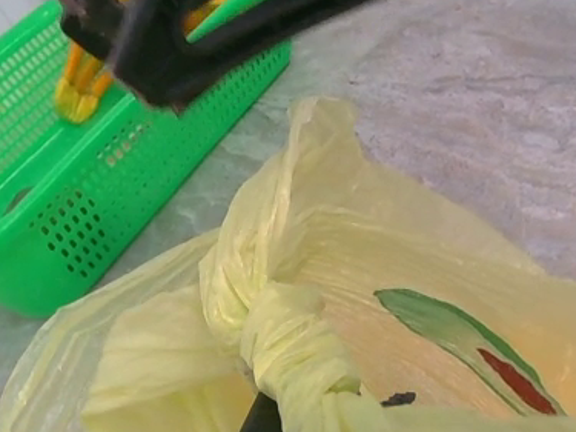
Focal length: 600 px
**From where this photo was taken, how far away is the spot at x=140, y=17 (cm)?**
Around 11.3 cm.

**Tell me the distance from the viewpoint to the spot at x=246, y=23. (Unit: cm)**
Around 12.5 cm.

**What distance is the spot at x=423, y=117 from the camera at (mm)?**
Around 401 mm.

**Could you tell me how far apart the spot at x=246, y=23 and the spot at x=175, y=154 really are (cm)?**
Around 31.1 cm.

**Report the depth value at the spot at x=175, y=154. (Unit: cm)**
Around 42.8 cm.

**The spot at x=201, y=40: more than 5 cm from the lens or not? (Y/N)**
Y.

